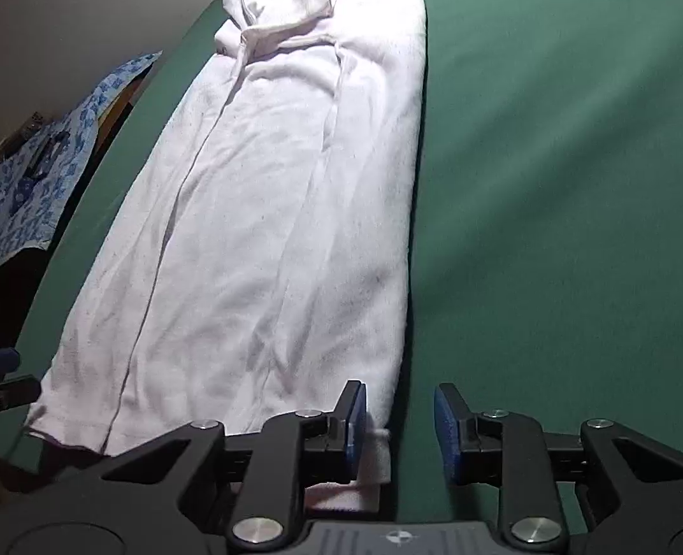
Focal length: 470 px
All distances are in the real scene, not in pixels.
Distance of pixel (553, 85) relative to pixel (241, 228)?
Around 209 millimetres

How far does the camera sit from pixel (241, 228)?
Around 296 millimetres

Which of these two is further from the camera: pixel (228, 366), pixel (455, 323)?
Pixel (228, 366)

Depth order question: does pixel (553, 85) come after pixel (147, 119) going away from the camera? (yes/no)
No

